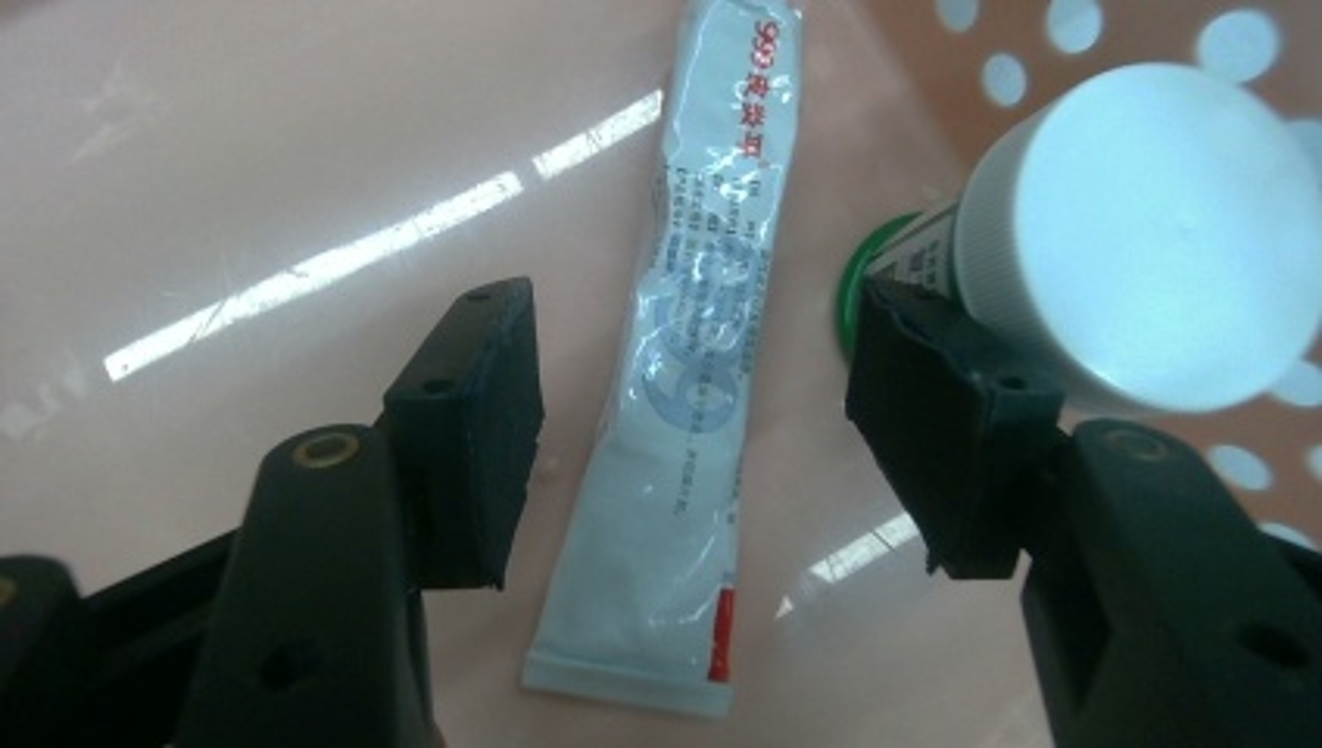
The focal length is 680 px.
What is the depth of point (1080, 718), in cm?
6.1
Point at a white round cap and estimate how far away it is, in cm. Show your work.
Position in the image: (1139, 219)
Edge pixels: (1138, 67), (1138, 412)
Apparent size = 412 - 67 = 345 px
True size: about 4.0 cm
Distance = focal length * true size / apparent size = 680 * 4.0 / 345 = 7.9 cm
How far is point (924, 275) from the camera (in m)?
0.089
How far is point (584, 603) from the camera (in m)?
0.114
